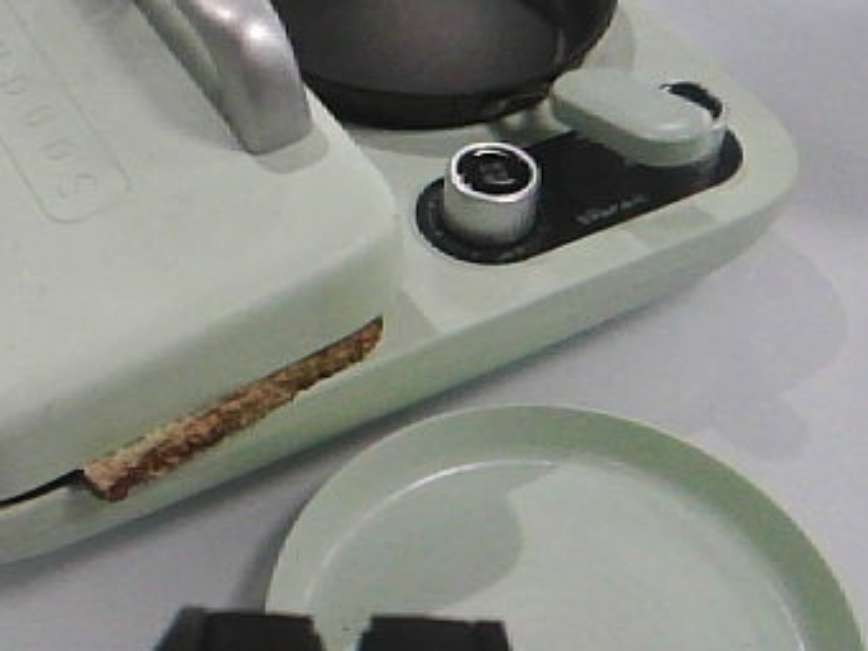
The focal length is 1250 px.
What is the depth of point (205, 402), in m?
0.37
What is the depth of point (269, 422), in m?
0.39
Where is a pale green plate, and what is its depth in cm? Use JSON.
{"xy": [680, 621], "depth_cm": 40.6}
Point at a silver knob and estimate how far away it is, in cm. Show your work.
Location: (491, 179)
Edge pixels: (483, 246), (497, 145)
Apparent span = sqrt((497 - 483)^2 + (246 - 145)^2) = 102 px
Physical span: about 3.7 cm
Depth = focal length * physical span / apparent span = 1250 * 3.7 / 102 = 45.3 cm
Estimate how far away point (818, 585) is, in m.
0.40
